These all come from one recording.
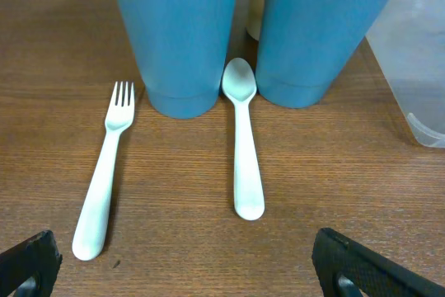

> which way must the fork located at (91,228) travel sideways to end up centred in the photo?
right
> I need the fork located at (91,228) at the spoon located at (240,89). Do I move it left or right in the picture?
right
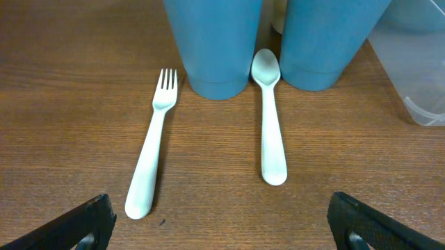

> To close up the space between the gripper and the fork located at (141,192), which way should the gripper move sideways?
left
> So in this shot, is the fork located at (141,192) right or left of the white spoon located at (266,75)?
left
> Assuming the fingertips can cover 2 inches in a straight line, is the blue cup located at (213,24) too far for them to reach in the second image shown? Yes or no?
yes
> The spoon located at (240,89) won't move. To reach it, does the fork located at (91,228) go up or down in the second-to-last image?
up
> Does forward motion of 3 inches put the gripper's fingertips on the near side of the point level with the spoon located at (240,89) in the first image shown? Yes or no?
yes
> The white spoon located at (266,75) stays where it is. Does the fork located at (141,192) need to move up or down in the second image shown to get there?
up
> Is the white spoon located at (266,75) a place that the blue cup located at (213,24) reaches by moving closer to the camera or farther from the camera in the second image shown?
farther
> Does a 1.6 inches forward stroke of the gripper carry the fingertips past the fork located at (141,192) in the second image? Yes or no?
no
